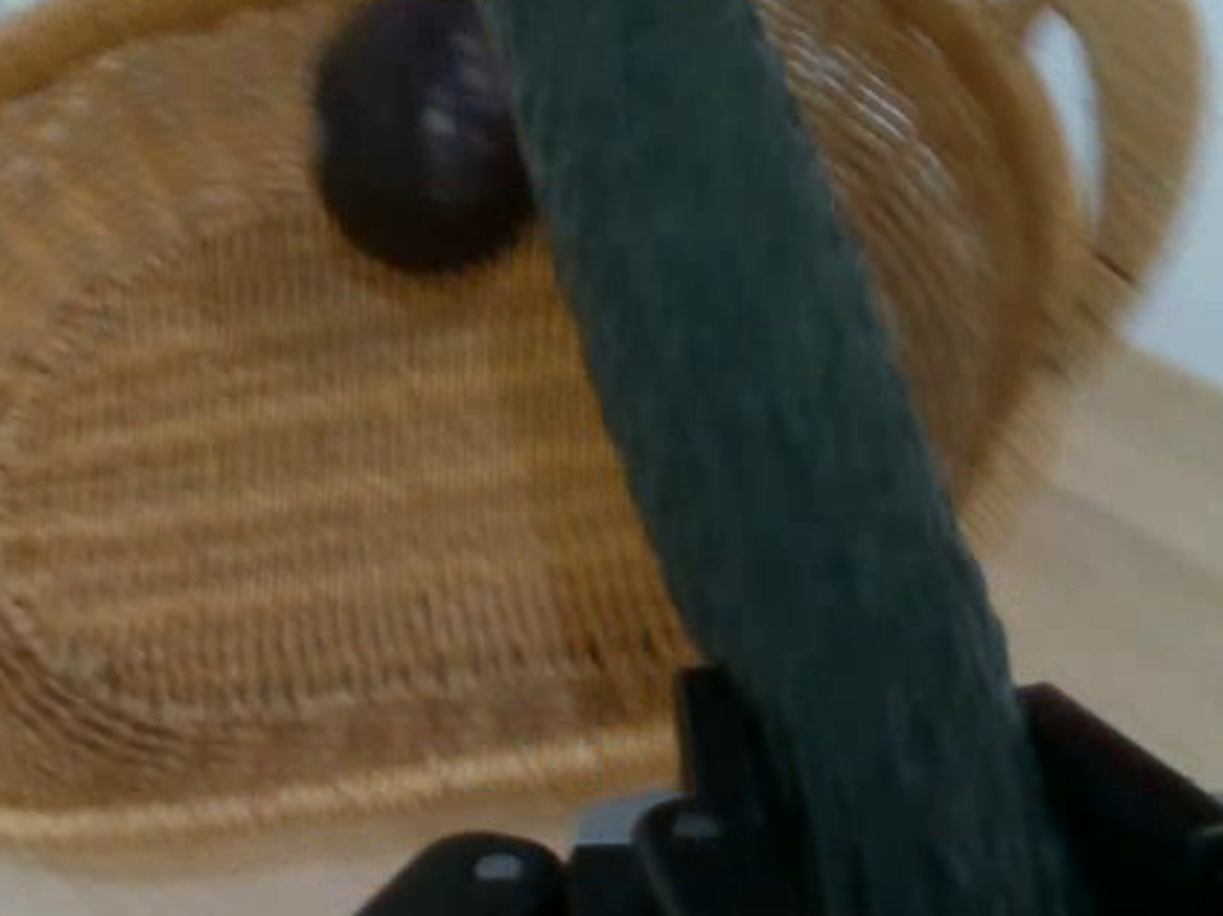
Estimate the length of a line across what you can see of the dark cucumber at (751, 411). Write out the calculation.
Real span ≈ 3.0 cm
Endpoints: (625, 458), (891, 359)
Apparent span = √((891 - 625)² + (458 - 359)²) = 284 px
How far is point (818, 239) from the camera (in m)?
0.183
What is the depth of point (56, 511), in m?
0.521
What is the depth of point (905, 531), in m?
0.170
